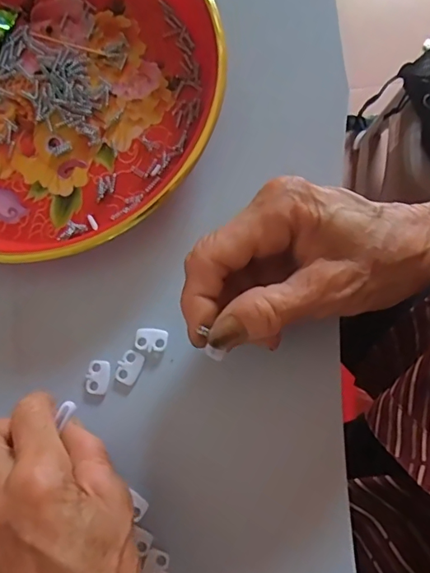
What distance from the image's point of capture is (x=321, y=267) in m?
0.211

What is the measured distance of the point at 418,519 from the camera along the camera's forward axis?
0.372m

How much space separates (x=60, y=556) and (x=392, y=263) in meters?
0.176

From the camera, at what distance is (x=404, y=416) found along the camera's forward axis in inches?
15.83

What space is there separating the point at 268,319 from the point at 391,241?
0.061 meters

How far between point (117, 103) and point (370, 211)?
17.2cm

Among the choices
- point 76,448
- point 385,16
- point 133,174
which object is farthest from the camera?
point 385,16

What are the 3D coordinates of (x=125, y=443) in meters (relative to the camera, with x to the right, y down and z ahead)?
(-0.048, 0.085, 0.266)

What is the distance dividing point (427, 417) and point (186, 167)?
0.893 feet

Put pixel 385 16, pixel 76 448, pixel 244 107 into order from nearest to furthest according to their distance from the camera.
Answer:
pixel 76 448
pixel 244 107
pixel 385 16

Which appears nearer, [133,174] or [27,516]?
[27,516]

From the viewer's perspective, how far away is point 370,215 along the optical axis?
0.709 ft

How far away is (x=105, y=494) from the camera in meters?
0.220

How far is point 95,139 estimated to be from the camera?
0.295 m

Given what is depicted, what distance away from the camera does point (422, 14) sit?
1.603m

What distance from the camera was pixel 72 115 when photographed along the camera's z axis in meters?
0.296

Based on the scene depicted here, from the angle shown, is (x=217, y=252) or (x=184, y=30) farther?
(x=184, y=30)

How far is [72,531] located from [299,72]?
0.322 metres

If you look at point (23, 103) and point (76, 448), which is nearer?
point (76, 448)

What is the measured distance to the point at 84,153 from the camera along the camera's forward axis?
0.295 meters

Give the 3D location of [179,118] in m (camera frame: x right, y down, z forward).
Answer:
(-0.021, -0.101, 0.293)

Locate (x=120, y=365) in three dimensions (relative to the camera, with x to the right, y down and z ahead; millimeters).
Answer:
(-53, 44, 273)

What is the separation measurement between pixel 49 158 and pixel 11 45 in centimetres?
8.3
